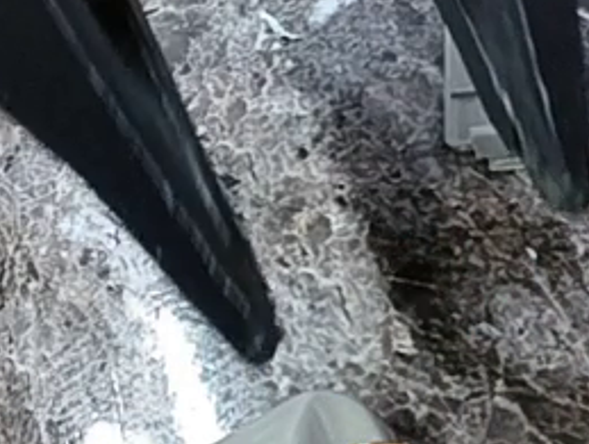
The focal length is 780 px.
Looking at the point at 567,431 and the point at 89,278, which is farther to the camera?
the point at 89,278

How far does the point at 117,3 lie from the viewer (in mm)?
106

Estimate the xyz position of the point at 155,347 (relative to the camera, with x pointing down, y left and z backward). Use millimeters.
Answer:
(26, 29, -158)

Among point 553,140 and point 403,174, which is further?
point 403,174

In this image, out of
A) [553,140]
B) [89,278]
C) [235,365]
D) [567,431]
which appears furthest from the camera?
[89,278]

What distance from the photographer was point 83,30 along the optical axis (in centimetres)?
7.8

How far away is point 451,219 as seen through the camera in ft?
0.47

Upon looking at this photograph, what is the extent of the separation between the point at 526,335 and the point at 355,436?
3.5 centimetres

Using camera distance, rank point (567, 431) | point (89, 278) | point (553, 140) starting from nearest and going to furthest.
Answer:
point (553, 140) → point (567, 431) → point (89, 278)

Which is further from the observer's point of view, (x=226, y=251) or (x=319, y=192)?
(x=319, y=192)

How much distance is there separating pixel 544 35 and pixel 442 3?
1.27 inches

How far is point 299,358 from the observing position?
14.4 centimetres

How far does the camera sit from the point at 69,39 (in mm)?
75

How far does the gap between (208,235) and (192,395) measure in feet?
0.22

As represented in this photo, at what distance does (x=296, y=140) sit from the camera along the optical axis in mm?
167

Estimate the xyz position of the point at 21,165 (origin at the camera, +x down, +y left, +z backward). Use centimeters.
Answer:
(-1.5, 7.4, -20.1)

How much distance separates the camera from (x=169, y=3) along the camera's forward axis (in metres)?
0.21

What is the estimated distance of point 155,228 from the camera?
8.6 cm

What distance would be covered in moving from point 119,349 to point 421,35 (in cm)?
9.4

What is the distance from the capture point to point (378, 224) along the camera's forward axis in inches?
5.91

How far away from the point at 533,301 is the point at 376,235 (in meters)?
0.03

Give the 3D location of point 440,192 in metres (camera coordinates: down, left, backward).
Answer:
(-0.006, -0.028, -0.148)

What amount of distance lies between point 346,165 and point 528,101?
0.242ft
